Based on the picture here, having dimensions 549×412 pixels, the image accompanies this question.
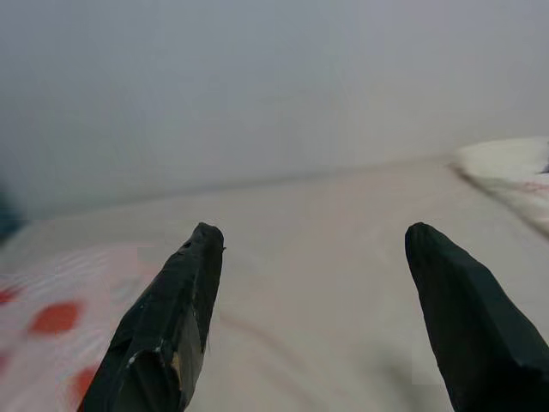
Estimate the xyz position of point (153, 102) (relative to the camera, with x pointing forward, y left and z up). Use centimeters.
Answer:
(85.2, 30.6, 24.9)

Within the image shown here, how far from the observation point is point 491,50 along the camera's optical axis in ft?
2.95

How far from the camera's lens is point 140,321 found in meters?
0.07

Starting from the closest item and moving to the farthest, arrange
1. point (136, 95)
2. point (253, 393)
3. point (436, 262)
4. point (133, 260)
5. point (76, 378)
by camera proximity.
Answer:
point (436, 262) < point (76, 378) < point (253, 393) < point (133, 260) < point (136, 95)

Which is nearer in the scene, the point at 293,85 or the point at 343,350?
the point at 343,350

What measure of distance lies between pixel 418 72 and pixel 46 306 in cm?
92.4

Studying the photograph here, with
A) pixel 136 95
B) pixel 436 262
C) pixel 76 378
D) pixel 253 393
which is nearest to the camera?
pixel 436 262

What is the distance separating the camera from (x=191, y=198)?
3.083ft

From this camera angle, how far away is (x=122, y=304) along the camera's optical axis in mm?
497

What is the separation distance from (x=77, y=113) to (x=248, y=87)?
0.41 metres

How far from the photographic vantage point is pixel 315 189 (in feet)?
3.10

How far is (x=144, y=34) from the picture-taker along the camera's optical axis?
797 millimetres

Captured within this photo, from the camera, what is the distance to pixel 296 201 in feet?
2.95

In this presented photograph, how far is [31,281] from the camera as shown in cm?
52.2

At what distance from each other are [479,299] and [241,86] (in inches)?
33.97

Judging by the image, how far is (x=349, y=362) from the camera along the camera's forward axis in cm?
52.8

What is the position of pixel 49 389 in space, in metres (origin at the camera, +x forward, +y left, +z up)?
(0.375, 0.244, -0.195)

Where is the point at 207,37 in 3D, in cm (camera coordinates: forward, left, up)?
(81.2, 16.7, 38.8)

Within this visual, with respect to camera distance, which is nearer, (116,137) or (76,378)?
(76,378)

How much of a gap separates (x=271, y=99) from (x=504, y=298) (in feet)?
2.85

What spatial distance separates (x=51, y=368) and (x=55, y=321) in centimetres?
7.1

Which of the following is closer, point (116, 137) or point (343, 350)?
point (343, 350)

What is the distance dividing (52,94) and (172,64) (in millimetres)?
287
